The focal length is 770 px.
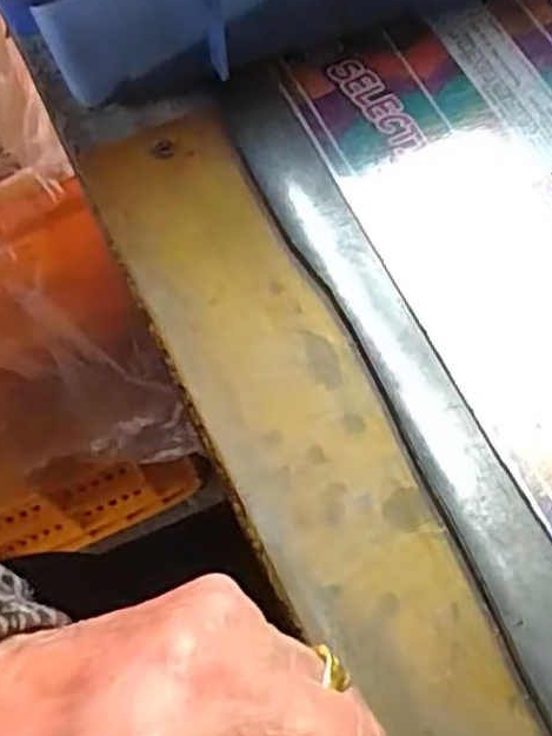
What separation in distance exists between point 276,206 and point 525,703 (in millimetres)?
180

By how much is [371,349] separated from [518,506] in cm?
7.0

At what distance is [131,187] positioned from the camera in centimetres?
29.1

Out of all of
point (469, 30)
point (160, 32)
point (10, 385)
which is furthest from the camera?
point (10, 385)

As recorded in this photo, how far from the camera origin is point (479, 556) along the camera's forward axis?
0.23 meters

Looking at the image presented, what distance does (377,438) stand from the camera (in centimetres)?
24.6

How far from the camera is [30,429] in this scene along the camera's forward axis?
637 mm

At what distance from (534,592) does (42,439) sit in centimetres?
49.5

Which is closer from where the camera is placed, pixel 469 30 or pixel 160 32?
pixel 160 32

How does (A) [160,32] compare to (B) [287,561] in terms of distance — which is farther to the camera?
(A) [160,32]

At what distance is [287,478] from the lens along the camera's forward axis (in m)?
0.24

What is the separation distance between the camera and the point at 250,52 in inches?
12.03

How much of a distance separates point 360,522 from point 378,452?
0.02 meters

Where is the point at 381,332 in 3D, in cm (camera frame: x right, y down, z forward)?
(3.7, -1.2, 25.8)

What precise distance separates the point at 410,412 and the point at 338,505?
0.123ft

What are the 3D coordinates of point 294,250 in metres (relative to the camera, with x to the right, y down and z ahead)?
(0.008, -0.042, 0.273)

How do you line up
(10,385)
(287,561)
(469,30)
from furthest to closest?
(10,385), (469,30), (287,561)

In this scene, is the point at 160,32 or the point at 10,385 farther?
the point at 10,385

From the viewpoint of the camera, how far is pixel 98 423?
0.64 meters

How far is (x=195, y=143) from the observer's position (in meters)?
0.30

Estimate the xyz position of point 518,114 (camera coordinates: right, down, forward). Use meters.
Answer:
(0.100, -0.104, 0.299)

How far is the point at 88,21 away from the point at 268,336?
11.8 cm

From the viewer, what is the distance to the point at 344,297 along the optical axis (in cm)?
26.5
